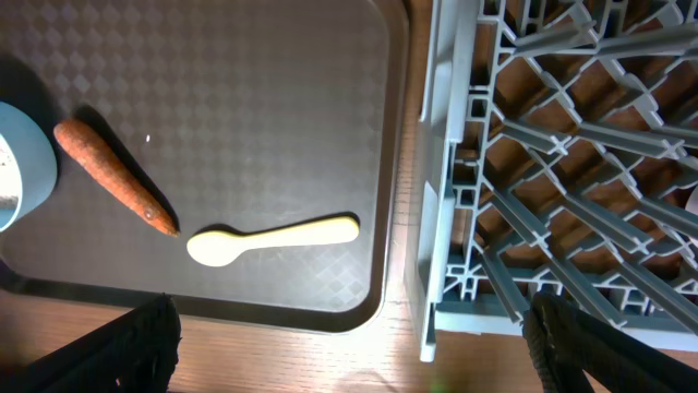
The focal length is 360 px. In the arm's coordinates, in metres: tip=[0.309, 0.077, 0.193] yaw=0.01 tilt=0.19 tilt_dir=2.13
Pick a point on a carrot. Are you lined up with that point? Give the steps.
Carrot: at (81, 142)
Going straight down, the gripper lands at: (371, 171)
Offset right in the image: about -0.233 m
Offset up in the image: about 0.023 m
Image right, in the arm's axes = (cos(yaw), sin(yaw)) = (cos(0.01), sin(0.01)) = (1.000, 0.010)
Image up, in the arm's axes = (-sin(yaw), cos(yaw)) = (-0.010, 1.000)
Move = offset right * image right + offset up * image up = -0.233 * (1.000, 0.010) + 0.023 * (-0.010, 1.000) = (-0.233, 0.021) m
Target = tip + move = (0.309, 0.077) + (-0.233, 0.021) = (0.076, 0.098) m
Distance to move = sqrt((-0.233)^2 + 0.021^2) = 0.234 m
Lined up (within 0.02 m)? 0.234 >= 0.02, so no
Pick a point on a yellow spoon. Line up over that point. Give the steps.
Yellow spoon: at (214, 246)
Going straight down, the gripper lands at: (371, 171)
Offset right in the image: about -0.140 m
Offset up in the image: about -0.072 m
Image right, in the arm's axes = (cos(yaw), sin(yaw)) = (cos(0.01), sin(0.01)) = (1.000, 0.010)
Image up, in the arm's axes = (-sin(yaw), cos(yaw)) = (-0.010, 1.000)
Move = offset right * image right + offset up * image up = -0.140 * (1.000, 0.010) + (-0.072) * (-0.010, 1.000) = (-0.139, -0.073) m
Target = tip + move = (0.309, 0.077) + (-0.139, -0.073) = (0.170, 0.004) m
Distance to move = sqrt((-0.139)^2 + (-0.073)^2) = 0.157 m
Lined up before the move (within 0.02 m)? 0.157 >= 0.02, so no
